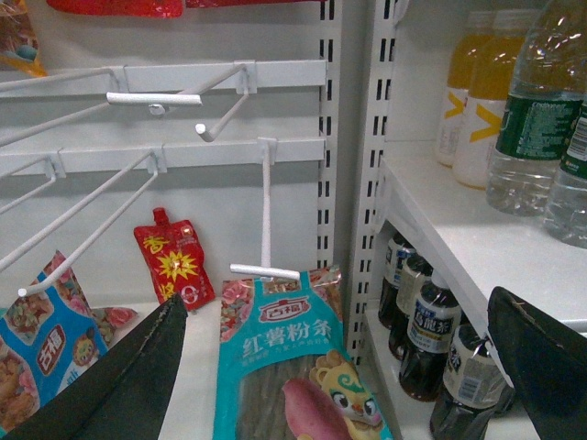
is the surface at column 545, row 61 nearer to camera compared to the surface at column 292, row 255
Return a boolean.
True

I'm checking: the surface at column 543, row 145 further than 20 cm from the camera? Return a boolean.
True

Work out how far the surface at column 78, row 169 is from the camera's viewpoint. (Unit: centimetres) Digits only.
46.4

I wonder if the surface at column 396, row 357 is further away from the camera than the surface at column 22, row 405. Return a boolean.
True

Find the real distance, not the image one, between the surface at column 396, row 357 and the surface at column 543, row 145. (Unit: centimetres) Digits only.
38.1

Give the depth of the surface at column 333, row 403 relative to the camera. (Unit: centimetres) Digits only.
40.4

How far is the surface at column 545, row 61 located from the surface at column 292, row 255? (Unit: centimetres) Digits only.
41.8

